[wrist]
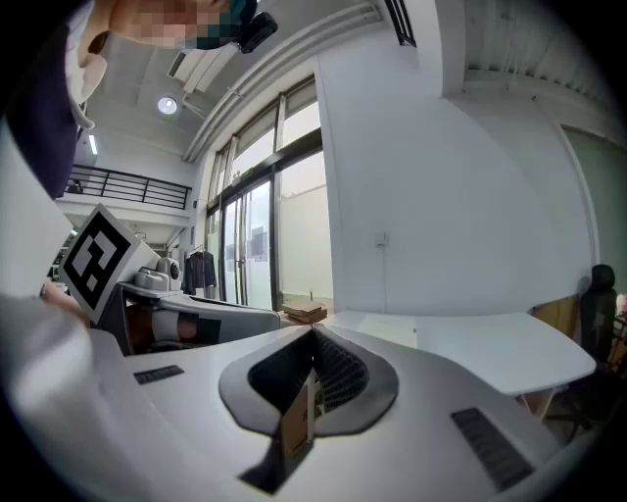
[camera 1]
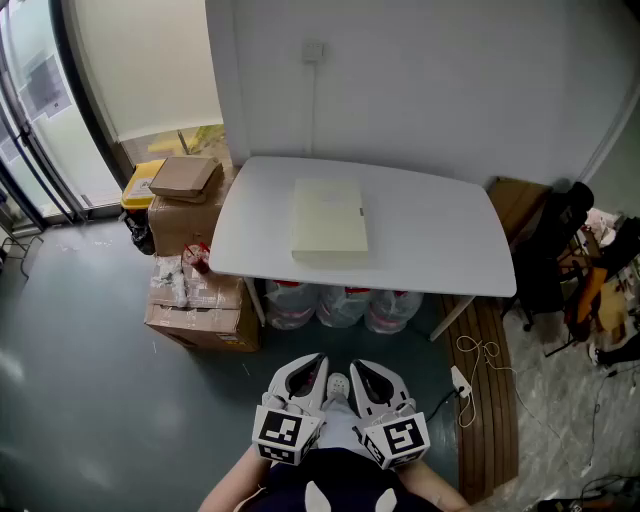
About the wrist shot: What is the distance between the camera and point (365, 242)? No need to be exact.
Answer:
Approximately 3 feet.
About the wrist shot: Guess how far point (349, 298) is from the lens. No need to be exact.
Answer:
It's roughly 3 feet from the lens.
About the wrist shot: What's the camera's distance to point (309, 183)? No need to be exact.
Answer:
Roughly 5 feet.
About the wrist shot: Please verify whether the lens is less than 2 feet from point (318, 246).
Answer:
No.
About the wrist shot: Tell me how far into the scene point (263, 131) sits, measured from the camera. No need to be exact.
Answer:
Somewhere near 8 feet.
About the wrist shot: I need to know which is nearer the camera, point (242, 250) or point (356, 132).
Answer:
Point (356, 132) sits closer.
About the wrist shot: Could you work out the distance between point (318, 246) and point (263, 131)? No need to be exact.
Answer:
9 feet or so.
